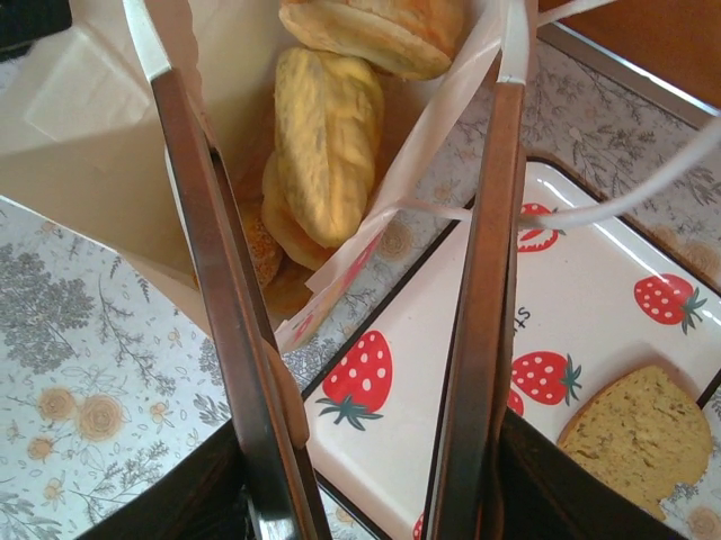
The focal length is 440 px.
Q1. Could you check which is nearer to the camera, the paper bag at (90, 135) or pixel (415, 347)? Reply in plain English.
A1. The nearer one is the paper bag at (90, 135).

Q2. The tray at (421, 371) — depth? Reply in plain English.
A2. Depth: 38.6 cm.

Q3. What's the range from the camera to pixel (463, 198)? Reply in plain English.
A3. Approximately 41.8 cm.

